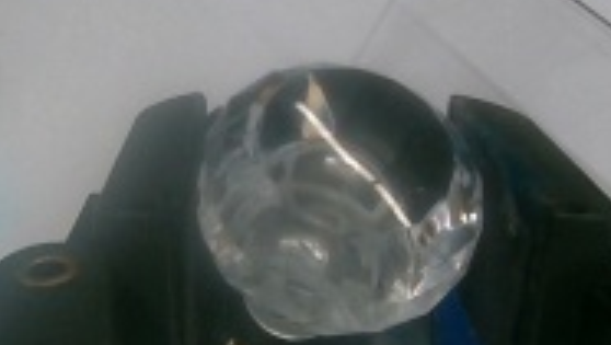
Is the point at column 497, row 47 farther from the camera than the round stamp at column 336, row 192?
[A] Yes
[B] No
A

Guess how far the point at column 264, row 129 is from the lens.
[A] 13.0 cm
[B] 8.6 cm
[C] 5.7 cm
B

Looking at this photo, would you say the point at column 326, row 77 is nearer to the camera than the point at column 192, row 90?
[A] No
[B] Yes
B

For this image, determine the depth of the point at column 392, row 205.
[A] 16.8 cm
[B] 8.3 cm
[C] 11.8 cm
B

What's the camera depth reading for the point at column 376, row 313?
[A] 8.1 cm
[B] 23.2 cm
[C] 13.7 cm
A

Compute the depth of the point at column 336, row 103 in camera coordinates.
[A] 17.0 cm
[B] 32.8 cm
[C] 63.4 cm
[D] 8.8 cm
D

